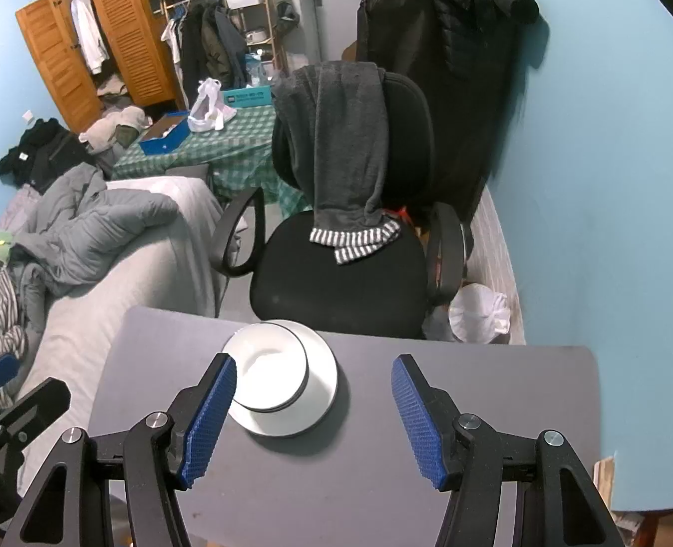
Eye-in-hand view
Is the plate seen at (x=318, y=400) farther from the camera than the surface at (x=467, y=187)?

No

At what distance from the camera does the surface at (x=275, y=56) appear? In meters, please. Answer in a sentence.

Along the camera's viewing axis, the surface at (x=275, y=56) is 1.658 m out.

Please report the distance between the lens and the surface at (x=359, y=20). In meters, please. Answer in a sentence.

The z-distance from the camera to the surface at (x=359, y=20) is 0.669 m.

